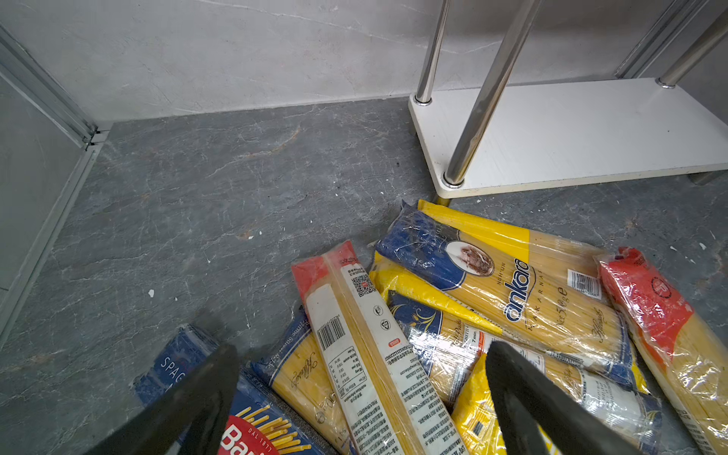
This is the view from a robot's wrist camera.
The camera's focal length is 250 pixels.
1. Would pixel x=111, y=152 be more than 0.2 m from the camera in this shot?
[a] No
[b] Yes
[b]
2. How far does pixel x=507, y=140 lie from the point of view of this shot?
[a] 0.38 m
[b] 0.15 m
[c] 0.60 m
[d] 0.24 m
[a]
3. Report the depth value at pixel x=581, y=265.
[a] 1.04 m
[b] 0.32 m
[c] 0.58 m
[b]
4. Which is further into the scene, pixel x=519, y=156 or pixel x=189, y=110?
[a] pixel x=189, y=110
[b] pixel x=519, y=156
[a]
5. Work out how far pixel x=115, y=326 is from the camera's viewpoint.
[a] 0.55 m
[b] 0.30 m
[b]
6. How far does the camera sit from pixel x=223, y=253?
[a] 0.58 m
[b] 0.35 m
[b]
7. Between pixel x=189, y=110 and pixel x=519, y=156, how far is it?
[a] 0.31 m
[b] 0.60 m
[b]
